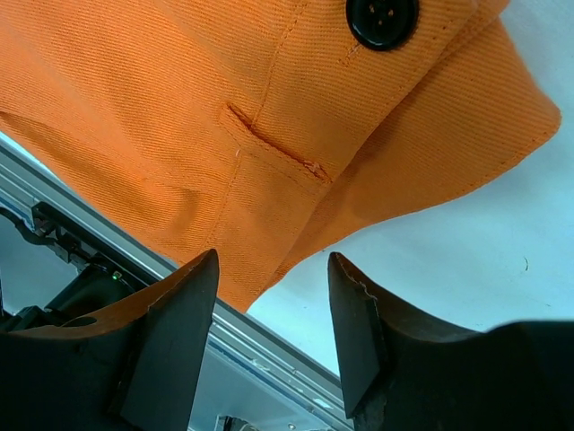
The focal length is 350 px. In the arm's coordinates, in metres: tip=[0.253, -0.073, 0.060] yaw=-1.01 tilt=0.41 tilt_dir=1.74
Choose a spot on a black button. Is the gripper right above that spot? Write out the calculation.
Black button: pixel (383, 20)
Spot straight below the gripper: (296, 218)
Gap right in the image ≈ 0.026 m
Gap up in the image ≈ 0.090 m
Image right, in the arm's axes = (cos(yaw), sin(yaw)) = (cos(-1.01), sin(-1.01)) = (0.532, -0.847)
Image up, in the arm's axes = (-sin(yaw), cos(yaw)) = (0.847, 0.532)
Move = gap right × image right + gap up × image up = 0.026 × (0.532, -0.847) + 0.090 × (0.847, 0.532) = (0.090, 0.026) m
Goal = tip + move = (0.253, -0.073) + (0.090, 0.026) = (0.343, -0.047) m
Length of the move = √(0.090² + 0.026²) = 0.094 m
Lined up (within 0.02 m)? 0.094 ≥ 0.02, so no
